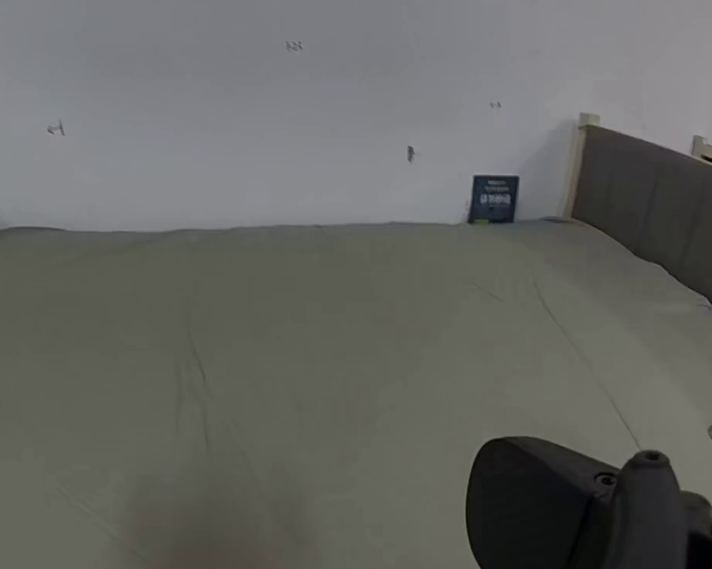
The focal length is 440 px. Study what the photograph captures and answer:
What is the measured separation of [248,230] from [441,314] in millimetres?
525

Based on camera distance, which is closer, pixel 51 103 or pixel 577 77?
pixel 51 103

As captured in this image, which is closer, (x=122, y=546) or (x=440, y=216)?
(x=122, y=546)

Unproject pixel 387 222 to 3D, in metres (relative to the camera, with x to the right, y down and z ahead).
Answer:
(0.094, -0.178, 1.279)

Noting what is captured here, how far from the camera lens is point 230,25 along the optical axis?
3.000 feet

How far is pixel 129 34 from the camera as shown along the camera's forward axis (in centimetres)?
84.4

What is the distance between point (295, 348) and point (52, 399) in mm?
355

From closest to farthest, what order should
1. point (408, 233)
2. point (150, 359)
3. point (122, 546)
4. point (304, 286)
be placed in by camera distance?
point (122, 546) < point (150, 359) < point (304, 286) < point (408, 233)

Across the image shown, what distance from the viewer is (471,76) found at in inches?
45.55

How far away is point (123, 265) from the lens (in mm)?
803

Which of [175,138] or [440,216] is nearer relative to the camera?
[175,138]

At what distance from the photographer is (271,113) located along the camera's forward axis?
3.433ft

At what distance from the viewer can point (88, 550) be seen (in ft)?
1.025

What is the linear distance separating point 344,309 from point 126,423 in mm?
414

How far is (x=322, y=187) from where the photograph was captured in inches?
46.30

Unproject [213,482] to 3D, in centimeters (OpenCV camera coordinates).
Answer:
(-13.8, 21.5, 42.3)

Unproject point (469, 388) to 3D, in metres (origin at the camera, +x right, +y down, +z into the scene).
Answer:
(0.167, 0.148, 0.619)

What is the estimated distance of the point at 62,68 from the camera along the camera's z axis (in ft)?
2.710

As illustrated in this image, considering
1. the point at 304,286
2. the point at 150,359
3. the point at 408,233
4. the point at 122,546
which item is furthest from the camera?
the point at 408,233

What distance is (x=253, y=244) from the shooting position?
0.976 meters

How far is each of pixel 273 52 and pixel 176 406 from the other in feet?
2.878

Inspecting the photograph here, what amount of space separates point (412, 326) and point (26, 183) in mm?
1050

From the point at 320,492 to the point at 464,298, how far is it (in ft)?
1.661
